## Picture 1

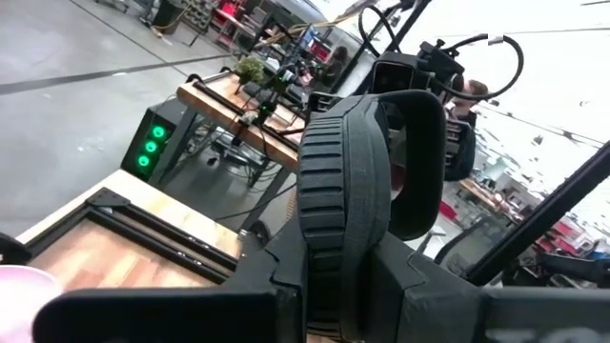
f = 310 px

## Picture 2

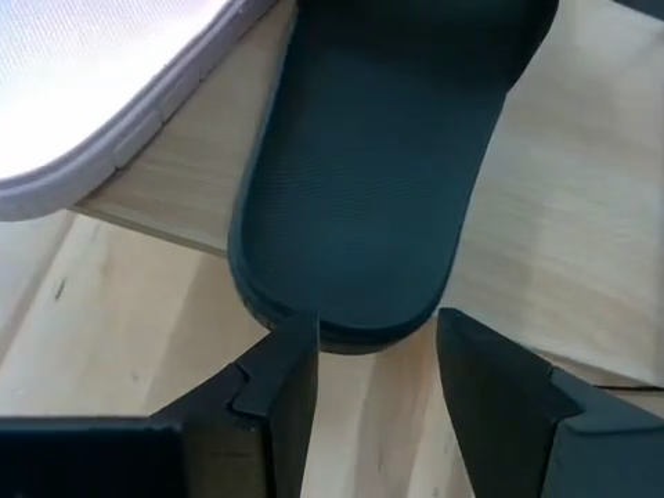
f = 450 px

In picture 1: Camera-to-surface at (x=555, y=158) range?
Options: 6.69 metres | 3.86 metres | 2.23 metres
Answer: 3.86 metres
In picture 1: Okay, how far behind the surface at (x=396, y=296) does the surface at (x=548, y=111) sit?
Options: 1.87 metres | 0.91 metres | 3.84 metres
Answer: 3.84 metres
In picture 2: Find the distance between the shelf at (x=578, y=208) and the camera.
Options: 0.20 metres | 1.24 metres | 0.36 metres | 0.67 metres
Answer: 0.20 metres
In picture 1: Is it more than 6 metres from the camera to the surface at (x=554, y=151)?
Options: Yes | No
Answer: No
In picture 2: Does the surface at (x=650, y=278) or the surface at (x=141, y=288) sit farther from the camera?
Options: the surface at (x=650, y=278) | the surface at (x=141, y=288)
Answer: the surface at (x=141, y=288)
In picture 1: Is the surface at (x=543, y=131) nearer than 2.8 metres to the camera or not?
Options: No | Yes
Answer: No
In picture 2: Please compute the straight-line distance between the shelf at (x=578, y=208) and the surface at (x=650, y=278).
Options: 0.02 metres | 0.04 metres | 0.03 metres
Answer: 0.04 metres
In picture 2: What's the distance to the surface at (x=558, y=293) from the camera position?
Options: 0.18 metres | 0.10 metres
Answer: 0.18 metres
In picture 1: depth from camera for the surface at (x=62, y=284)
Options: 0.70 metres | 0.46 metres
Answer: 0.46 metres
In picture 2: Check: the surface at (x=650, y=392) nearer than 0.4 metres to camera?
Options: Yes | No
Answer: Yes
